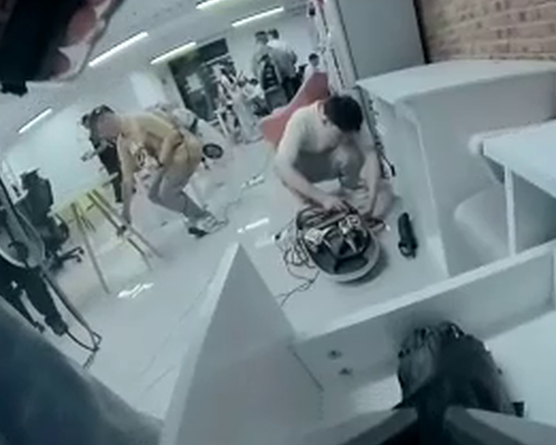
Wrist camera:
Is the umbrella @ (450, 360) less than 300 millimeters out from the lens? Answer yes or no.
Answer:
Yes
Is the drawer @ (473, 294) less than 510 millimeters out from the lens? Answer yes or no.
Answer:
Yes
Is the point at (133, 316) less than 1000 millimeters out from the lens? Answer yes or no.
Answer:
No
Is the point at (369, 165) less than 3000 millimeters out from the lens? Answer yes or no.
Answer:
Yes
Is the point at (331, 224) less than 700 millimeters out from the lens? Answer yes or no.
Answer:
No
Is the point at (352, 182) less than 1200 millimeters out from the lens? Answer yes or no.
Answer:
No
